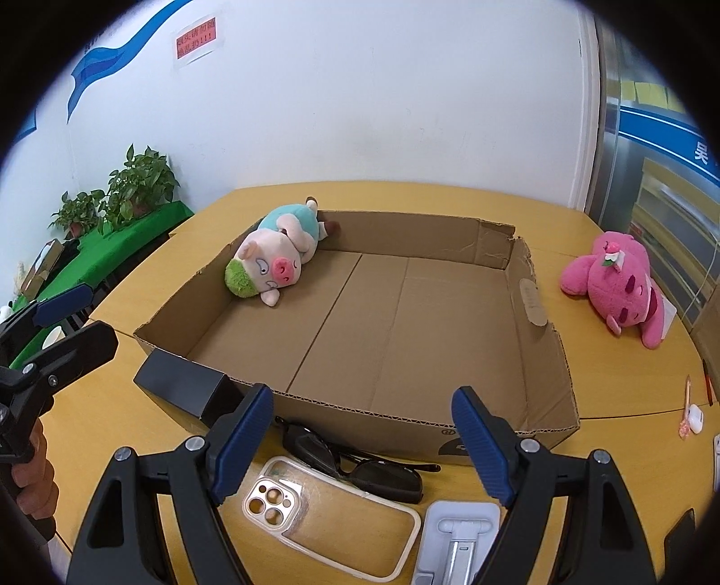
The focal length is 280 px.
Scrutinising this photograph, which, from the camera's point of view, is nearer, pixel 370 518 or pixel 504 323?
pixel 370 518

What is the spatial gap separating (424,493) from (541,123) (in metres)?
0.986

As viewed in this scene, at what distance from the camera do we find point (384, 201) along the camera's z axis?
0.697 metres

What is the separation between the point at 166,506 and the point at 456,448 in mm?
287

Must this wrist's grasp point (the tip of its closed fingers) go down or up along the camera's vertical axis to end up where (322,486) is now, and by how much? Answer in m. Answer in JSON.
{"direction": "down", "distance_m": 0.118}

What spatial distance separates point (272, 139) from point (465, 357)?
3.147 ft

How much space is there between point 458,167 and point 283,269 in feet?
2.339

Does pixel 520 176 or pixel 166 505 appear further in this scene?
pixel 520 176

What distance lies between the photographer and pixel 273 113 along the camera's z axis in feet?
2.465

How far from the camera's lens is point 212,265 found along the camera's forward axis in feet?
1.154

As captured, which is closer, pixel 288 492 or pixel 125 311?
pixel 288 492

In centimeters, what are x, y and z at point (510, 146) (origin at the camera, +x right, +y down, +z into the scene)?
(47.5, -52.2, 67.0)

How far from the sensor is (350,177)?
2.874ft

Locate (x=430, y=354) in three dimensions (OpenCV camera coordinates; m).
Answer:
(0.080, 0.049, 0.308)

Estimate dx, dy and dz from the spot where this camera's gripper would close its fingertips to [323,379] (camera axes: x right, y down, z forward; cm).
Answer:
(-4.2, 3.7, 16.2)

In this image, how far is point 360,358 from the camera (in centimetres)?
31.0

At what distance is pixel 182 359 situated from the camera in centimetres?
19.9

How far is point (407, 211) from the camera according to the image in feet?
2.086

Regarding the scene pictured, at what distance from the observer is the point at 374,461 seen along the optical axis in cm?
19.1

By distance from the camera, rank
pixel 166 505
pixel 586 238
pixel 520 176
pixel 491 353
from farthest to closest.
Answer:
pixel 520 176
pixel 586 238
pixel 491 353
pixel 166 505

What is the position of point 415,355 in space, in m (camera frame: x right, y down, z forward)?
(0.061, 0.050, 0.308)

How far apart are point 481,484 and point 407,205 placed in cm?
63.6

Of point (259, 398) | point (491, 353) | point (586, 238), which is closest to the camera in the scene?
point (259, 398)

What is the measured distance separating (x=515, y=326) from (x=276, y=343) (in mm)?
314

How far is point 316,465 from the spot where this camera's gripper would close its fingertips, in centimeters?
13.3

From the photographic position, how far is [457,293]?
15.10 inches

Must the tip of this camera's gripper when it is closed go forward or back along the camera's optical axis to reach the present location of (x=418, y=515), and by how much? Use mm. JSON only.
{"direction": "forward", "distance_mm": 50}
